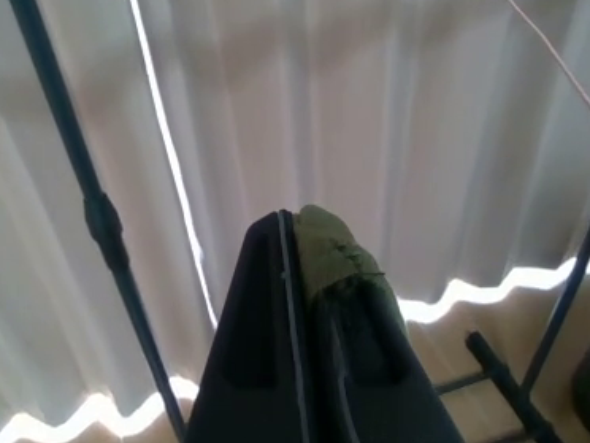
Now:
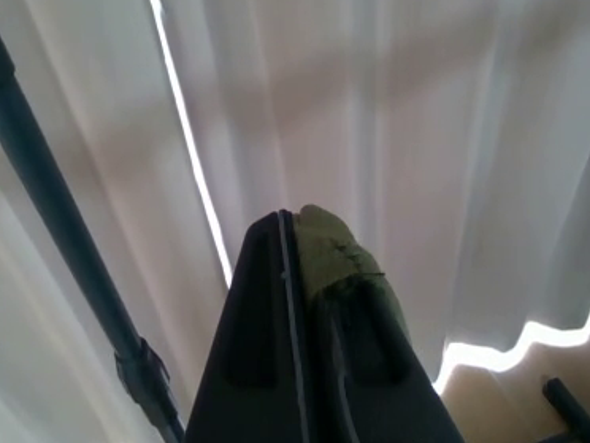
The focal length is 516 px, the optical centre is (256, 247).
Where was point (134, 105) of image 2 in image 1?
[108, 54]
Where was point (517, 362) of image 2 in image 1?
[442, 315]
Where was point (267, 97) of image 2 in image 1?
[214, 56]
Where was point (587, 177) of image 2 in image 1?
[488, 145]
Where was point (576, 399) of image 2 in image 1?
[491, 348]
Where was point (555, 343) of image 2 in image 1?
[475, 300]
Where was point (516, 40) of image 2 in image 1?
[413, 22]
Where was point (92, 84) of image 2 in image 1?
[77, 36]
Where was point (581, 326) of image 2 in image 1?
[496, 285]
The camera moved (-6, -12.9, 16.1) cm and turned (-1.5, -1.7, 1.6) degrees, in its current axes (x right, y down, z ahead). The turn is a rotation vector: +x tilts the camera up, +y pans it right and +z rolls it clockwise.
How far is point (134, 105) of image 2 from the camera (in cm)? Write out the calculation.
Match in image 1: (108, 54)
Lens distortion: small
Without the rotation = (108, 54) rotated by (1.5, 1.7, -1.6) degrees = (118, 44)
Parallax in y = 44 - 105 = -61 px
Pixels from centre = 44 - 247 = -203 px
Depth = (focal length * move down - pixels from centre * move ahead) / parallax = (516 * (-12.9) - (-203) * 16.1) / (-61) = (-6656.4 - (-3268.3)) / (-61) = -3388.1 / (-61) = 55.5 cm
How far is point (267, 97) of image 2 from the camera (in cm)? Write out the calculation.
Match in image 1: (214, 56)
Lens distortion: small
Without the rotation = (214, 56) rotated by (1.5, 1.7, -1.6) degrees = (223, 42)
Parallax in y = 42 - 97 = -55 px
Pixels from centre = 42 - 247 = -205 px
Depth = (focal length * move down - pixels from centre * move ahead) / parallax = (516 * (-12.9) - (-205) * 16.1) / (-55) = (-6656.4 - (-3300.5)) / (-55) = -3355.9 / (-55) = 61.0 cm
